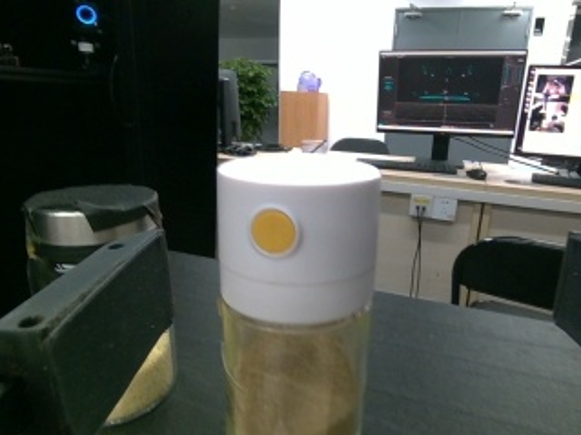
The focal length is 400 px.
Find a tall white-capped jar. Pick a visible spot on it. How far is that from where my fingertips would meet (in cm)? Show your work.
Where the fingertips would meet: at (357, 239), depth ≈ 11.2 cm
Tall white-capped jar: at (297, 301), depth ≈ 12.7 cm
Ahead = object depth - fingertip depth = 12.7 - 11.2 = 1.5 cm
Right of the fingertips ≈ -1.8 cm
Down from the fingertips ≈ 2.1 cm
Total distance = √(ahead² + right² + down²) = √(1.5² + (-1.8)² + 2.1²) = 3.1 cm
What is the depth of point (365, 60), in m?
4.294
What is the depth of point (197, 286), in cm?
32.9
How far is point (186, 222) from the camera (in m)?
1.447
